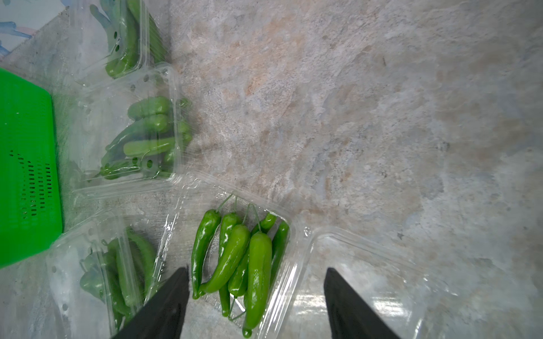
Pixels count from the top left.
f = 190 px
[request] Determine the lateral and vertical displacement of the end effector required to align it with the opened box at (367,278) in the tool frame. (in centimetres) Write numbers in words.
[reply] right ten centimetres and down eight centimetres
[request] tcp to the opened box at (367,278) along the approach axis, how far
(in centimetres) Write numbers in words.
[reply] six centimetres
